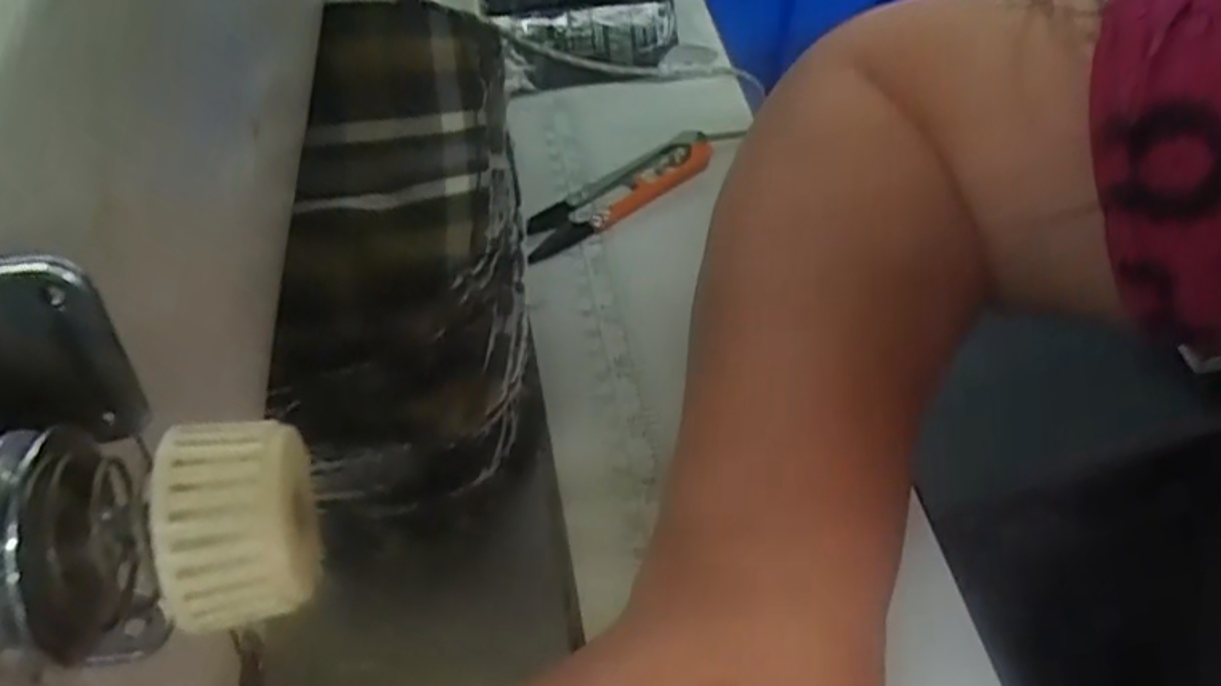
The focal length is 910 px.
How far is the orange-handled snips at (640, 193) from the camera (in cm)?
38.9
